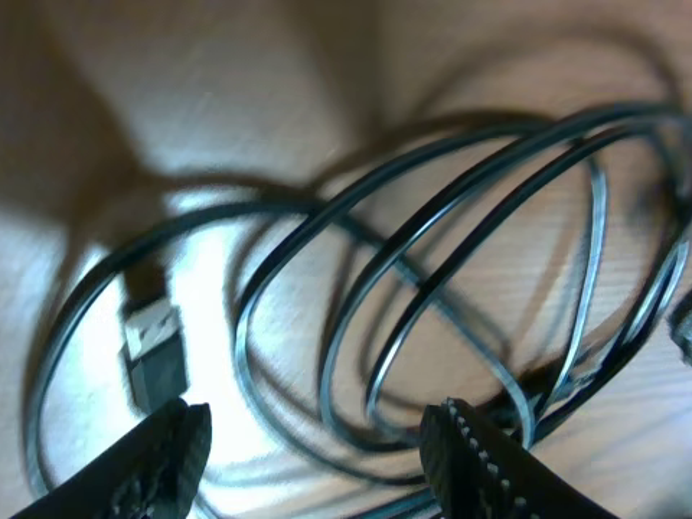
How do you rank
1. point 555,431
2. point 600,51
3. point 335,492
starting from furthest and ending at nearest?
1. point 555,431
2. point 335,492
3. point 600,51

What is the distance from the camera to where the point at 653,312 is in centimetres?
20.6

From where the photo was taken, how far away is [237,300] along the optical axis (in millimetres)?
121

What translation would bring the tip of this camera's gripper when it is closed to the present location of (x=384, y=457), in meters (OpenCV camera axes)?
(0.022, 0.047, 0.097)

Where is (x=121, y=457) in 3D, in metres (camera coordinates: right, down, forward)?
(-0.032, 0.029, 0.065)

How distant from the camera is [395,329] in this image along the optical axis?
150 mm

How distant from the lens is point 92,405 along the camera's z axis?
121mm

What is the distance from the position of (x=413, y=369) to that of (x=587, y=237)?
7.4 cm

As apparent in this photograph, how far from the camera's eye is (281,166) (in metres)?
0.10

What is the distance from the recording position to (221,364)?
13.1cm

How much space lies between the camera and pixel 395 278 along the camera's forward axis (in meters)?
0.14

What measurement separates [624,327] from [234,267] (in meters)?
0.18

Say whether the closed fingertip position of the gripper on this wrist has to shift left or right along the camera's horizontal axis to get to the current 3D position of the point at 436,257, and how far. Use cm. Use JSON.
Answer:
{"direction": "right", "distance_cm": 3.3}

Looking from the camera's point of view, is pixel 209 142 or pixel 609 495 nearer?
pixel 209 142

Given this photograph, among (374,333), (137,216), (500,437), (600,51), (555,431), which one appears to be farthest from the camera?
(555,431)

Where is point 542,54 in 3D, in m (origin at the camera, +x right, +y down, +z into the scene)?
(0.047, -0.050, 0.115)

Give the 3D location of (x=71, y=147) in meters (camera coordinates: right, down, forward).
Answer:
(-0.052, -0.021, 0.086)

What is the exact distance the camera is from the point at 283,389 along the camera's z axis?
5.76 inches

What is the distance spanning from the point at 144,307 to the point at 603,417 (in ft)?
0.81

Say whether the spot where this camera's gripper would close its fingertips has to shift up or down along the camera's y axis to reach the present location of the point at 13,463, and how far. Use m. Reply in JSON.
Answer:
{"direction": "down", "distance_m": 0.022}

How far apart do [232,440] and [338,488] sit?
2.54 inches

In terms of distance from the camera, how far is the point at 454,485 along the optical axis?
0.09 m

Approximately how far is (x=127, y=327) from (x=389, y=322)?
77 mm

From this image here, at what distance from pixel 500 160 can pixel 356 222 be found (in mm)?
42

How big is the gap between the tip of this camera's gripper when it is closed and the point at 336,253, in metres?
0.05

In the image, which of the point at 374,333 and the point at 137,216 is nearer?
the point at 137,216

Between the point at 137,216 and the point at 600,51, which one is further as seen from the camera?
the point at 600,51
